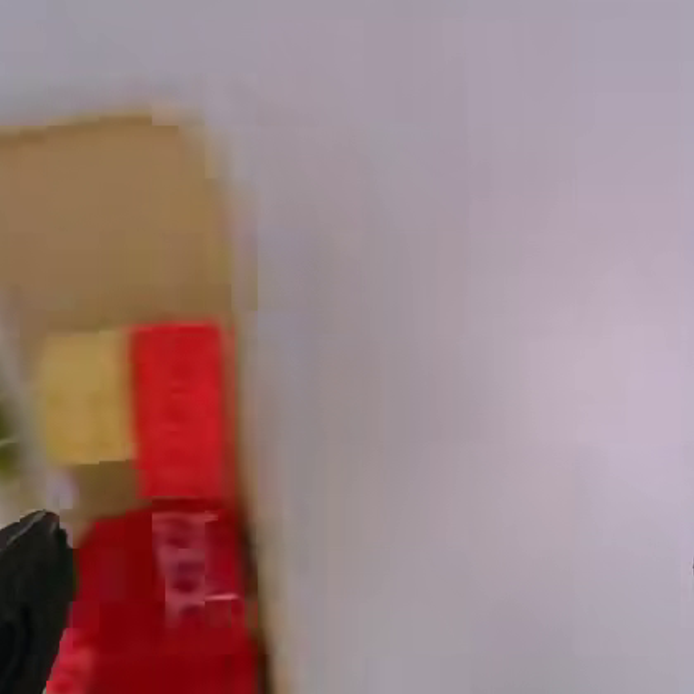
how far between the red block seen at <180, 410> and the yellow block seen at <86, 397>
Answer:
0.033 m.
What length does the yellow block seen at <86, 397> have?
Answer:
0.048 m.
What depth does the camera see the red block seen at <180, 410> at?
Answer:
0.233 m.
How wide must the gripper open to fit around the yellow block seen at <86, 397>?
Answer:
0.033 m.
